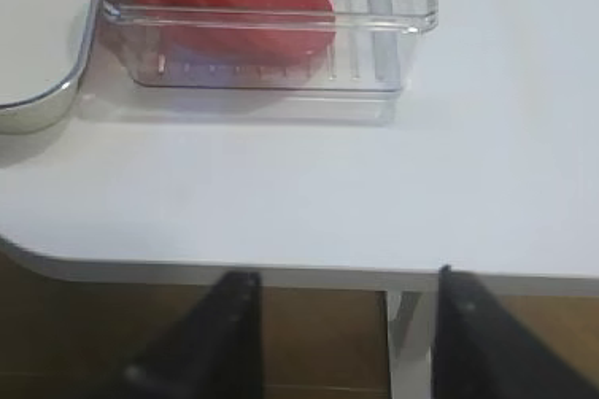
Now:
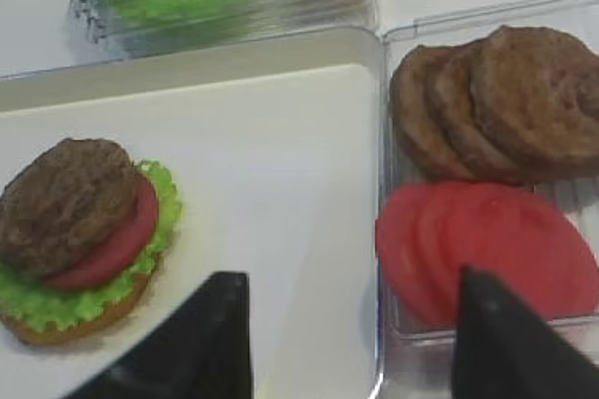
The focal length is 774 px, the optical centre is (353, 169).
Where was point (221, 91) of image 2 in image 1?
out of view
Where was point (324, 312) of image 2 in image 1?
[27, 24]
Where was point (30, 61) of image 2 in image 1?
out of view
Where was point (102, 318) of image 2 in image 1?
out of view
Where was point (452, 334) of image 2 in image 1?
[171, 16]
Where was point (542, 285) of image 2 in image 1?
[277, 4]
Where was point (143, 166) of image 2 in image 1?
out of view
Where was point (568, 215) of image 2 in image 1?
out of view
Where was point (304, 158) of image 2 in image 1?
out of view
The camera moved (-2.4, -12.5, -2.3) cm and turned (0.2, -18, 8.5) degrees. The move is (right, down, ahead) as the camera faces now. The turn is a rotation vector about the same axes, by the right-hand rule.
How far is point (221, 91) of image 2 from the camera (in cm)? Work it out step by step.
Match in image 1: out of view, so can't triangulate
Estimated depth ≈ 52.0 cm
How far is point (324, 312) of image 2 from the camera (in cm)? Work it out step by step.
Match in image 1: (27, 24)
Lens distortion: small
Without the rotation = (27, 24) rotated by (-0.2, 18, -8.5) degrees = (271, 67)
Parallax in y = 67 - 312 = -245 px
Pixels from centre = 67 - 169 = -102 px
Depth = (focal length × move down - pixels from centre × move ahead) / parallax = (774 × (-12.5) - (-102) × (-2.3)) / (-245) = (-9675 - 234.6) / (-245) = -9909.6 / (-245) = 40.4 cm
